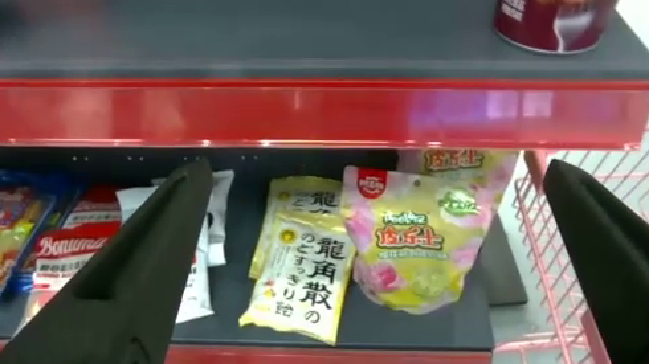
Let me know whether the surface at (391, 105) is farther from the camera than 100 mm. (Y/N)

Y

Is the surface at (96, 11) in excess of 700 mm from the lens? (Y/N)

N

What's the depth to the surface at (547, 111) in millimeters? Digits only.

247

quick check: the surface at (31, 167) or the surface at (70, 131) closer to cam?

surface at (70, 131)

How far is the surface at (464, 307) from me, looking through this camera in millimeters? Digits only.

580

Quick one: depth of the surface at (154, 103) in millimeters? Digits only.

262

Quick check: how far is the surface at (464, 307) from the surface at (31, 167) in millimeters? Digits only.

739

